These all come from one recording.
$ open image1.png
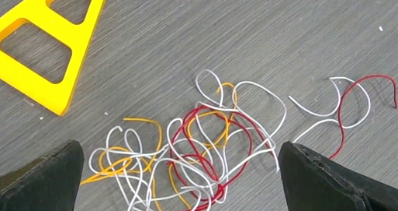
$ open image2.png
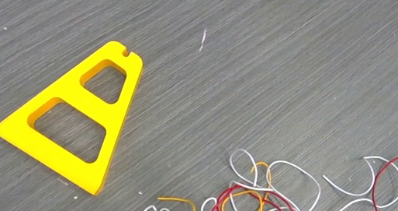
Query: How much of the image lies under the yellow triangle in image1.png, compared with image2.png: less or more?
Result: More.
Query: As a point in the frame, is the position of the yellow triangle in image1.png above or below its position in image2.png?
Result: Above.
